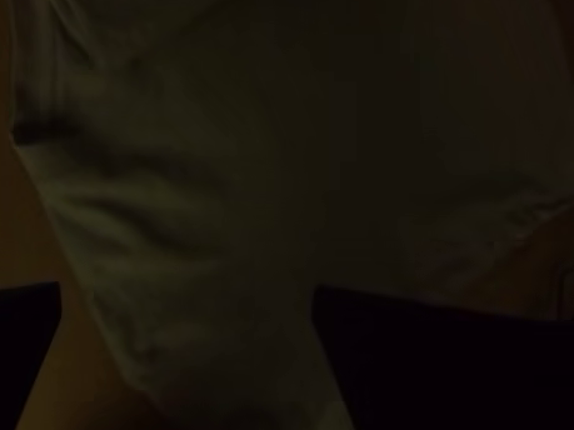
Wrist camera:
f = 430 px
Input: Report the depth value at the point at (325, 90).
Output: 11.4in.
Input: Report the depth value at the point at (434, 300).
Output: 13.9in.
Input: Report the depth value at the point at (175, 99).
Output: 9.4in.
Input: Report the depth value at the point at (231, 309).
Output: 10.5in.
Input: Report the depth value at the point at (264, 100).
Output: 10.6in.
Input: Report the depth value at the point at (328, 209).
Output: 11.6in.
